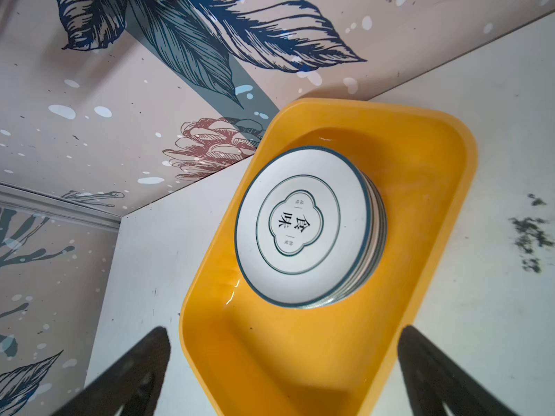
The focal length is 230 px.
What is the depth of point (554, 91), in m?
0.23
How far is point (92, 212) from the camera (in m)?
0.66
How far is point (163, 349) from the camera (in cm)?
9.0
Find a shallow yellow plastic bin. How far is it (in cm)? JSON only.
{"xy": [275, 360], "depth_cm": 30.4}
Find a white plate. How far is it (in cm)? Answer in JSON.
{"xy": [302, 230], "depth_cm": 28.8}
